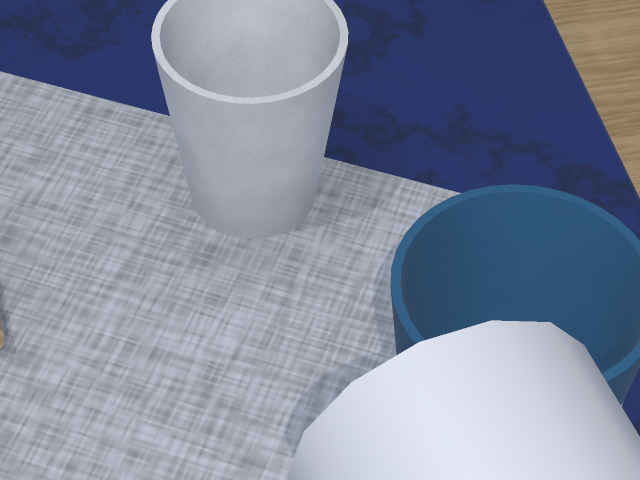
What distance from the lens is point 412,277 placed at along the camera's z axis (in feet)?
1.637

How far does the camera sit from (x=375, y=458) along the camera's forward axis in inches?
9.38

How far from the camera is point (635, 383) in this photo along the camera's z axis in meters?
0.597

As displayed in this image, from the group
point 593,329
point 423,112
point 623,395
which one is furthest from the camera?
point 423,112

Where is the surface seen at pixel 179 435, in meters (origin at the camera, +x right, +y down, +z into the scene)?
(-0.049, 0.069, 0.578)

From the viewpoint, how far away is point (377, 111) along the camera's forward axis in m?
0.685

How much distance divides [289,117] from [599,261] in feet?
0.429

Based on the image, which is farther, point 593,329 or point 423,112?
point 423,112

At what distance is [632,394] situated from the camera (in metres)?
0.594

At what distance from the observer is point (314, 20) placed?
0.611m

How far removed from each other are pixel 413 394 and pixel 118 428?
35.3 cm

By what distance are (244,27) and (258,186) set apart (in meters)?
0.064

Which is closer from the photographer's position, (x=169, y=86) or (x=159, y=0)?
(x=169, y=86)

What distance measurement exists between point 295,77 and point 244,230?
0.062m

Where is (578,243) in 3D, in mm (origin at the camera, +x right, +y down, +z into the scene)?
(80, 1, 508)

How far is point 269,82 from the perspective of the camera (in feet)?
2.108

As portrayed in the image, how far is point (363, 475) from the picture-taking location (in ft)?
0.785

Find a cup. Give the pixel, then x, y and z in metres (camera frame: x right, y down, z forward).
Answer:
(256, 138), at (-0.023, -0.036, 0.583)
